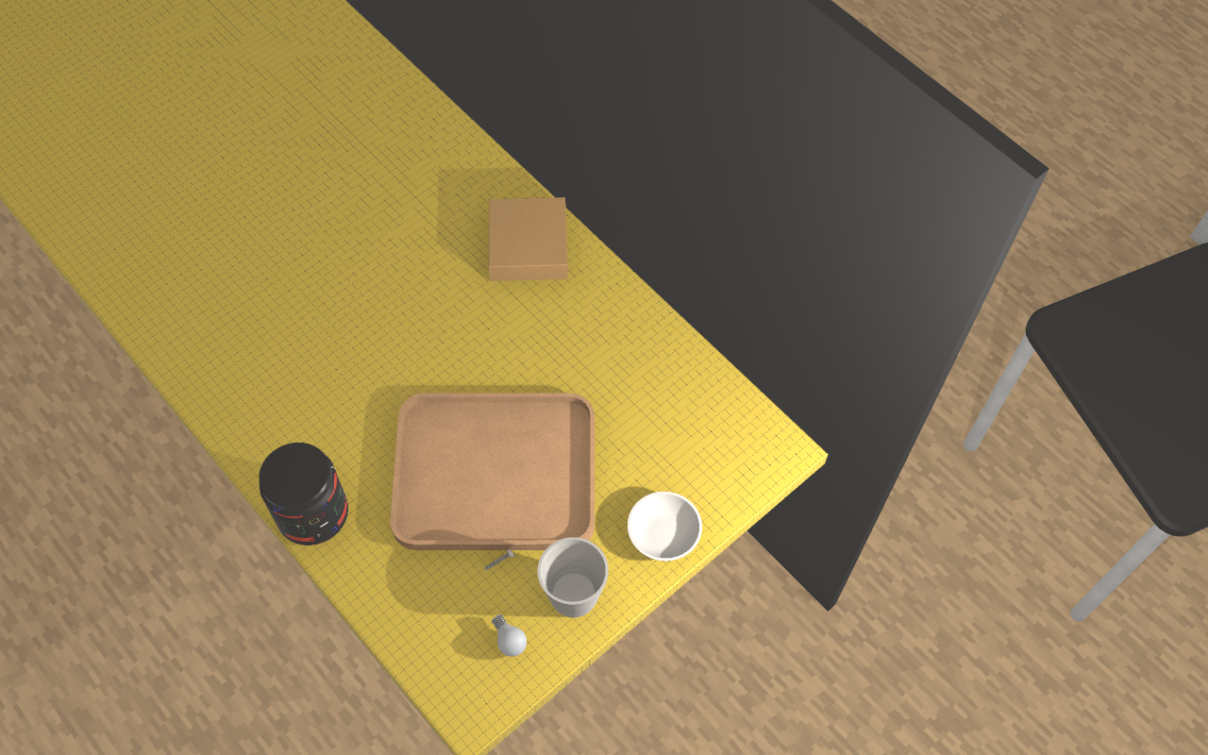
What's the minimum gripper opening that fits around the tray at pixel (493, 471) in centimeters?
23

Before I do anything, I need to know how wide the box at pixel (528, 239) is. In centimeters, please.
10

